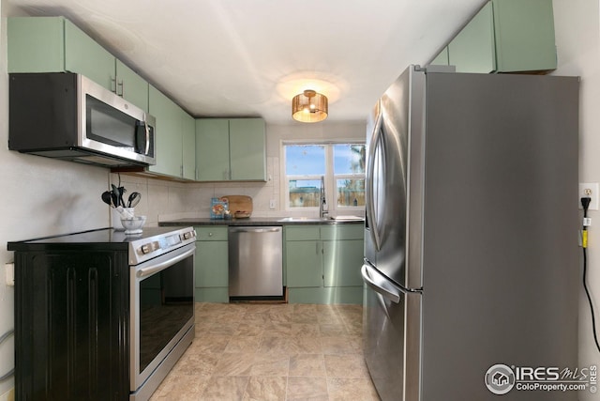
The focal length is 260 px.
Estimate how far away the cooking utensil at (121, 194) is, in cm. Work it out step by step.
Edges: (121, 186), (124, 207)
True size: about 14.7 cm
Size in the image = sqrt((124 - 121)^2 + (207 - 186)^2) = 21 px
Distance = focal length * true size / size in the image = 260 * 14.7 / 21 = 182.0 cm
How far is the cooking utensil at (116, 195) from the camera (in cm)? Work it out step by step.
Edges: (113, 184), (117, 206)
True size: about 15.6 cm
Size in the image = sqrt((117 - 113)^2 + (206 - 184)^2) = 22 px
Distance = focal length * true size / size in the image = 260 * 15.6 / 22 = 184.4 cm
